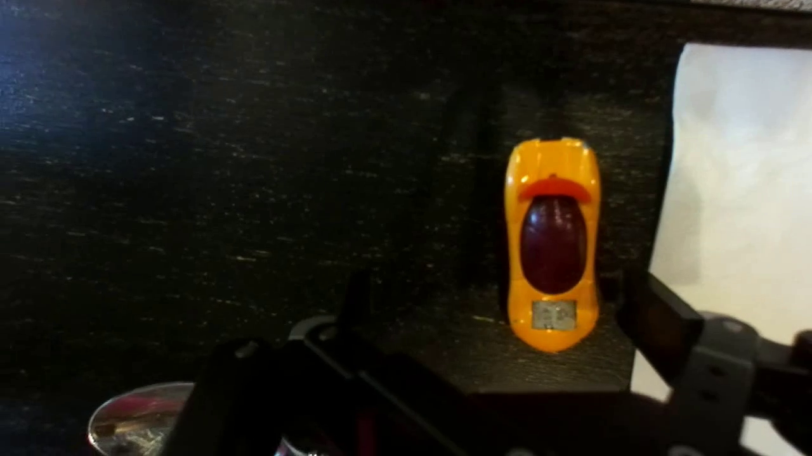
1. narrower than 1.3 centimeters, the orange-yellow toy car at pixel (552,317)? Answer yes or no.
No
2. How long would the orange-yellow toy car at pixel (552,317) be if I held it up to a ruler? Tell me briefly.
Roughly 6.9 centimeters at its longest.
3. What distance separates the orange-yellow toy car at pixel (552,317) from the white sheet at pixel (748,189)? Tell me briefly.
Straight line: 8.1 centimeters.
